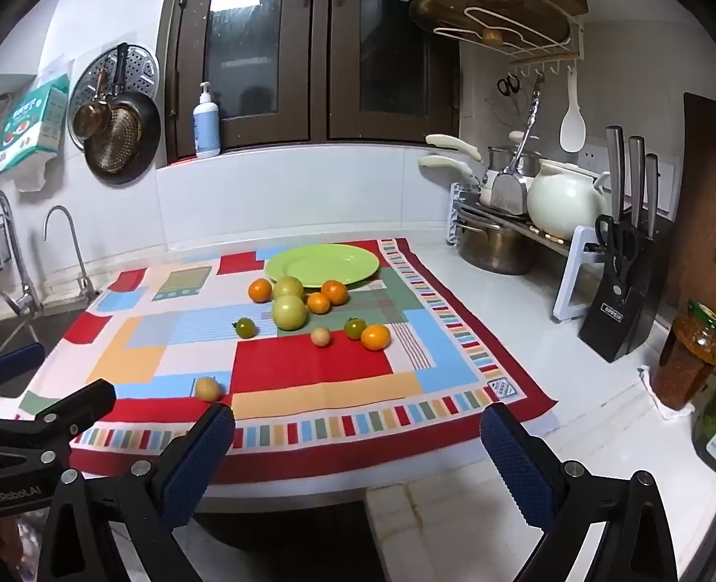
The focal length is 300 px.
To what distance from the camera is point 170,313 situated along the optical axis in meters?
0.444

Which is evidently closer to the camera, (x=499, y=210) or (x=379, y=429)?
(x=379, y=429)

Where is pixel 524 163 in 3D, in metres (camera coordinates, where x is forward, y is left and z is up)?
(0.508, -0.341, 0.269)

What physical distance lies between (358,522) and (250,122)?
77.4cm

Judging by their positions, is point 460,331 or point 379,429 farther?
point 460,331

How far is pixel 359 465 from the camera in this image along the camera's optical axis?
0.223 metres

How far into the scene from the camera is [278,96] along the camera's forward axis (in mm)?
594

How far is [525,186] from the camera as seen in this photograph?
48.9 cm

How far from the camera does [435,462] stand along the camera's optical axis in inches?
8.78

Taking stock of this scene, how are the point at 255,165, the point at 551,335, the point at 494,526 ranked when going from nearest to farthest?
the point at 494,526, the point at 551,335, the point at 255,165

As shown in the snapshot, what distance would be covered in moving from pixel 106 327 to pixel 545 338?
2.441ft

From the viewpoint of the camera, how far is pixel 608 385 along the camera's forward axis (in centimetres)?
28.7

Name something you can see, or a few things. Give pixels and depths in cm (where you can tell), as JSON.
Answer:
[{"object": "jar", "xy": [691, 355]}, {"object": "empty green plate", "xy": [322, 265], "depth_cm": 60.5}, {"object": "patchwork cloth", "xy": [305, 369], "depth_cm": 33.5}, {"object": "knife block", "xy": [618, 306]}, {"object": "lone yellow fruit", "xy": [208, 389], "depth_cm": 27.4}]

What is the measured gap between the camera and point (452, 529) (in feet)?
0.536

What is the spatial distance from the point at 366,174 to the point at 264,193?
9.45 inches

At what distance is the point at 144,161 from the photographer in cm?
50.7

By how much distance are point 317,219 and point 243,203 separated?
0.180 m

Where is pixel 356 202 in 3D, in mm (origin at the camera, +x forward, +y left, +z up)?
(693, 3, 212)
